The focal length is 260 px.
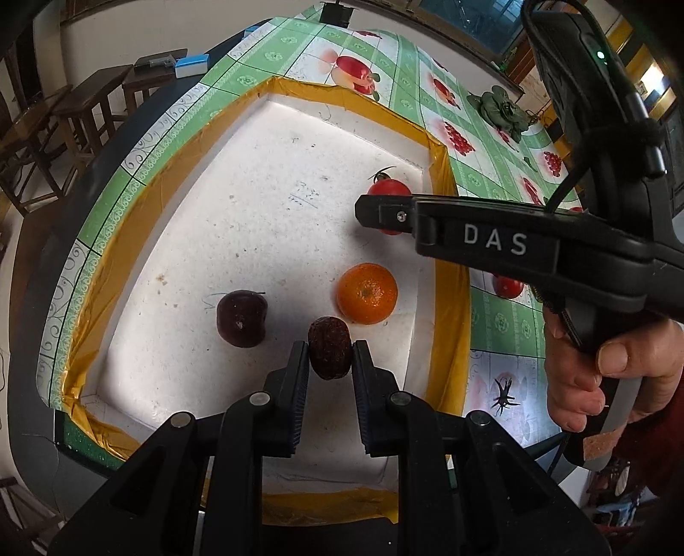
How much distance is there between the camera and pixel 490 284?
0.225m

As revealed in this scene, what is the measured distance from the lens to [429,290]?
178mm

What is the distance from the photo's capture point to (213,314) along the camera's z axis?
0.137 metres

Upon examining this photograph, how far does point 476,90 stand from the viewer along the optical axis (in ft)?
3.271

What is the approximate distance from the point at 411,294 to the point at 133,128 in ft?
0.969

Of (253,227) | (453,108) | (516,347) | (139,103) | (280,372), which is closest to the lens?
(280,372)

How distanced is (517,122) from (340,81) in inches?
20.13

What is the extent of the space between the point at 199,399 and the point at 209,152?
0.531 feet

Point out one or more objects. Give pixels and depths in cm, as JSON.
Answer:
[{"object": "dark plum", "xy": [242, 317], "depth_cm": 12.2}, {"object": "red tomato", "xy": [507, 287], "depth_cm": 20.9}, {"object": "dark brown wrinkled fruit", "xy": [329, 353], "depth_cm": 11.0}, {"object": "white foam tray", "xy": [274, 180], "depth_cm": 18.4}, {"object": "orange", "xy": [367, 293], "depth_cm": 14.3}]

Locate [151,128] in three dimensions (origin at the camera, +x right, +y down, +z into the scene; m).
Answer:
(-0.135, -0.116, 0.142)

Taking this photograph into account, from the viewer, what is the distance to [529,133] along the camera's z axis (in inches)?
20.56

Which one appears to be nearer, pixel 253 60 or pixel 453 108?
pixel 253 60

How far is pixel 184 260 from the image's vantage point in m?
0.141

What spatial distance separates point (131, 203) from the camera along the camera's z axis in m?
0.131

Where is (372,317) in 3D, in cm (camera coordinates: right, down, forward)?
(2.5, 2.0, 14.5)

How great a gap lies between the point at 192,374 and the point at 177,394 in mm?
15

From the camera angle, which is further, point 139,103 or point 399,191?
point 139,103

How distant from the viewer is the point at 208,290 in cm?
14.1
